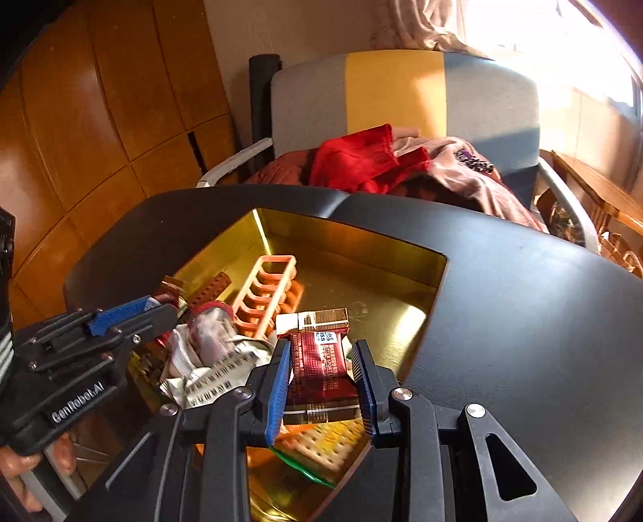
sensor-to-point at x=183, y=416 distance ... 6.4 centimetres.
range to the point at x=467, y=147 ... 53.3 centimetres.
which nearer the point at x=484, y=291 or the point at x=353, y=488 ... The point at x=353, y=488.
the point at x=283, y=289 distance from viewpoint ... 25.5 centimetres.
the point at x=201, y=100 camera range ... 102.1 centimetres.
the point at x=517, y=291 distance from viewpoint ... 24.2 centimetres.
